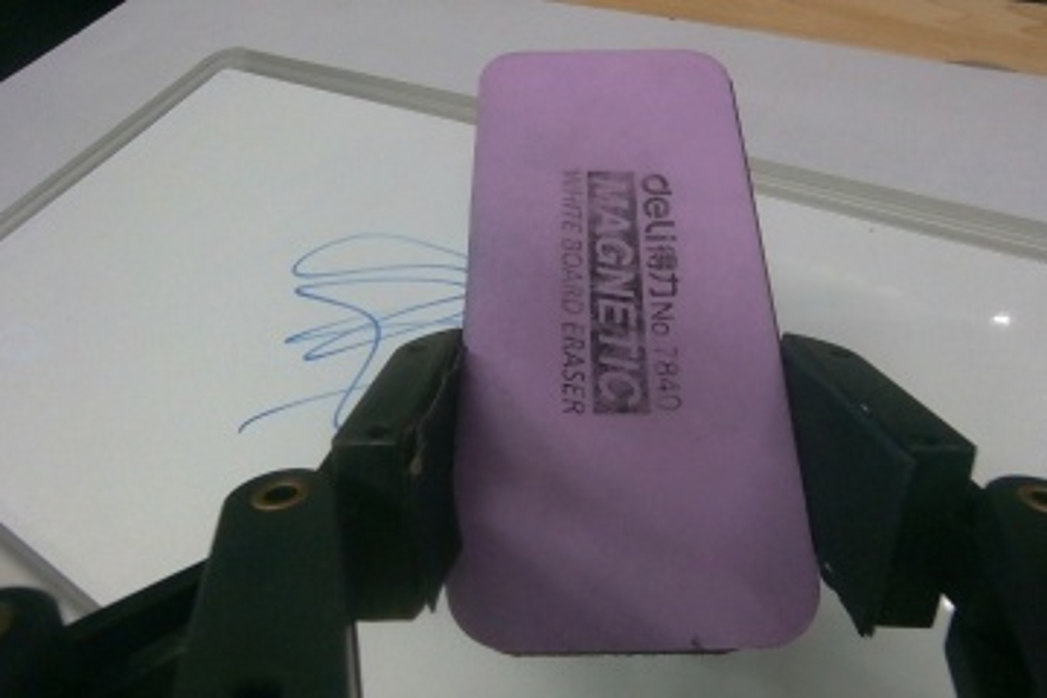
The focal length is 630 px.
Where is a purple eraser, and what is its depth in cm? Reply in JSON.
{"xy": [638, 554], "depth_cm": 8.4}
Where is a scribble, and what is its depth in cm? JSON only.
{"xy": [385, 277], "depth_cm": 24.7}
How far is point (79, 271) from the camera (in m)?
0.28
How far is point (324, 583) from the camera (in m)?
0.05
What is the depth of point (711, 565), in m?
0.08
